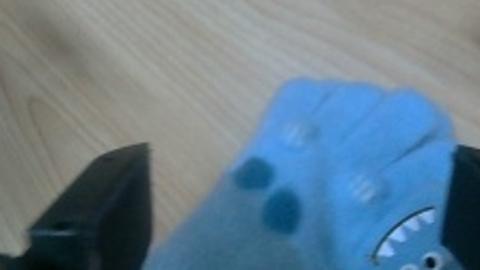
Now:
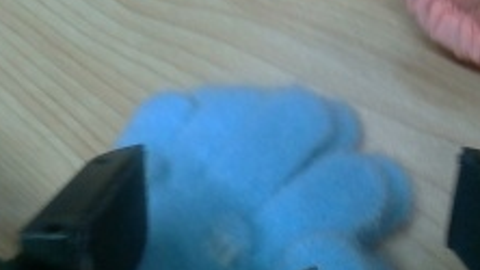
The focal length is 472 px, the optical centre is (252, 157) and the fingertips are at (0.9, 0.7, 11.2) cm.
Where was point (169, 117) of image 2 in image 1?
[308, 98]
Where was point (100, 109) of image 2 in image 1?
[235, 85]
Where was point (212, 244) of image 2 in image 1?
[355, 187]
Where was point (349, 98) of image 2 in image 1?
[443, 105]
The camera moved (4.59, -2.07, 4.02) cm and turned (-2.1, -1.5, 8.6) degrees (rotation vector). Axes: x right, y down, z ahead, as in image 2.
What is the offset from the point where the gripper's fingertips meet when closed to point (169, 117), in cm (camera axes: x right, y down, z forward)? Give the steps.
Match in image 1: (308, 98)
Lens distortion: small
With the camera's turn undone = (308, 98) rotated by (2.1, 1.5, -8.6) degrees = (310, 71)
Shift in x = 310 − 169 = 141 px
Pixels from centre = 310 − 252 = 58 px
Depth = (focal length × move right − pixels from centre × move ahead) ÷ shift = (472 × 4.59 − 58 × 4.02) ÷ 141 = (2166.48 − 233.16) ÷ 141 = 1933.32 ÷ 141 = 13.7 cm
Right of the camera = (x − centre x) × depth ÷ focal length = (169 − 252) × 13.7 ÷ 472 = -2.4 cm
Down from the camera = (y − centre y) × depth ÷ focal length = (117 − 157) × 13.7 ÷ 472 = -1.2 cm
Offset = (right, down, depth) − fingertips = (-2.4, -1.2, 13.7) − (0.9, 0.7, 11.2) = (-3.3, -1.9, 2.5) cm
Between the fingers? no
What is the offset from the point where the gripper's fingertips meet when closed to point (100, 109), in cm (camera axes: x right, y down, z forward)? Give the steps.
Match in image 1: (235, 85)
Lens distortion: small
With the camera's turn undone = (235, 85) rotated by (2.1, 1.5, -8.6) degrees = (235, 70)
Shift in x = 235 − 100 = 135 px
Pixels from centre = 235 − 252 = -17 px
Depth = (focal length × move right − pixels from centre × move ahead) ÷ shift = (472 × 4.59 − (-17) × 4.02) ÷ 135 = (2166.48 − (-68.34)) ÷ 135 = 2234.82 ÷ 135 = 16.6 cm
Right of the camera = (x − centre x) × depth ÷ focal length = (100 − 252) × 16.6 ÷ 472 = -5.3 cm
Down from the camera = (y − centre y) × depth ÷ focal length = (109 − 157) × 16.6 ÷ 472 = -1.7 cm
Offset = (right, down, depth) − fingertips = (-5.3, -1.7, 16.6) − (0.9, 0.7, 11.2) = (-6.2, -2.4, 5.4) cm
Between the fingers? no
